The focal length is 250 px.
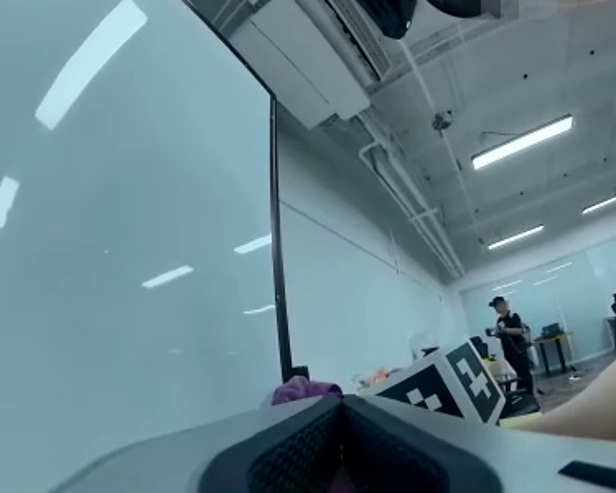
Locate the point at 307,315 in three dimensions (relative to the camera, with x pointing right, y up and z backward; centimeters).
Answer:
(-0.9, -39.5, -139.1)

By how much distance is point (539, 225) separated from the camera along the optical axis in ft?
12.971

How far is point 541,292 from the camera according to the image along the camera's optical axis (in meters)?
3.767

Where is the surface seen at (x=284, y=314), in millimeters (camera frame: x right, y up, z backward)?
(-32, -88, -318)

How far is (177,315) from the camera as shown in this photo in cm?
19.9

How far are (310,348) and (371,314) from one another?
83.7 centimetres

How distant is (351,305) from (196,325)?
1.665 meters

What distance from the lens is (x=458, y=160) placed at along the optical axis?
3207 mm

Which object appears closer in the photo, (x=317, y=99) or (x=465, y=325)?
(x=317, y=99)

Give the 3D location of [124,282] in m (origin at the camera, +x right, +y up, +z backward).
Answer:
(-0.141, -0.025, -0.170)

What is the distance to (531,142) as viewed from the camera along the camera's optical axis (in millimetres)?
1916

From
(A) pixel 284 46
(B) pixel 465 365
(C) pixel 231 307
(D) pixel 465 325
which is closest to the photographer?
(B) pixel 465 365

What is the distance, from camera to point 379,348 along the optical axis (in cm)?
187.9

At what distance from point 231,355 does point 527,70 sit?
11.819ft

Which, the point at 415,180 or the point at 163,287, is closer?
the point at 163,287

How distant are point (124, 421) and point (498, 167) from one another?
4.626m

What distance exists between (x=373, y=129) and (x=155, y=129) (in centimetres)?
198.0

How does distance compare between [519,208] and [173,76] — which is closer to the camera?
[173,76]

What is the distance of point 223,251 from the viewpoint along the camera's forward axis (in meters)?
0.272

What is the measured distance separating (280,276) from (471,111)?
3.356 meters

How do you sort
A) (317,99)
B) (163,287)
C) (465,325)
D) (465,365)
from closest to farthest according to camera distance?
(465,365) → (163,287) → (317,99) → (465,325)

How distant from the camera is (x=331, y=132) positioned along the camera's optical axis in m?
2.531

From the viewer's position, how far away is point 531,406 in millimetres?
1268
